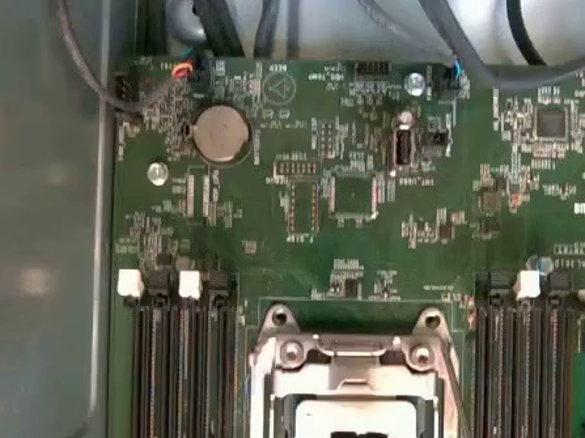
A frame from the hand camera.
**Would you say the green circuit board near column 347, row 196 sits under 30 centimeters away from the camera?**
yes

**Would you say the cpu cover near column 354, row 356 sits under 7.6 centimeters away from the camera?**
no

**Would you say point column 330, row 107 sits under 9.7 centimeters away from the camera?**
no

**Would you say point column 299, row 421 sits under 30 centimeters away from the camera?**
yes

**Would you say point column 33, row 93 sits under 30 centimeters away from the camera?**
yes

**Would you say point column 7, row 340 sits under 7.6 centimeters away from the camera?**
no

